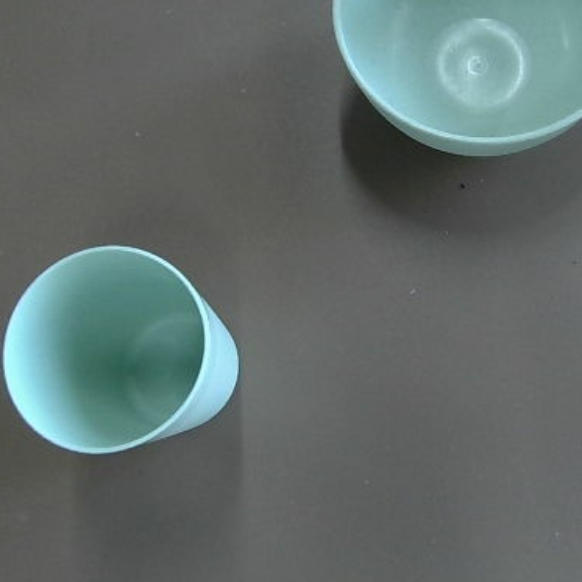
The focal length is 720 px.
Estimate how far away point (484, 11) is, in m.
0.364
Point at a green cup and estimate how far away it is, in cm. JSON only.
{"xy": [120, 361], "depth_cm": 33.9}
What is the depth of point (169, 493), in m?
0.332
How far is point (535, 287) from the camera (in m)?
0.343
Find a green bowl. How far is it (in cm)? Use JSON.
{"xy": [487, 21], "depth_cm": 36.4}
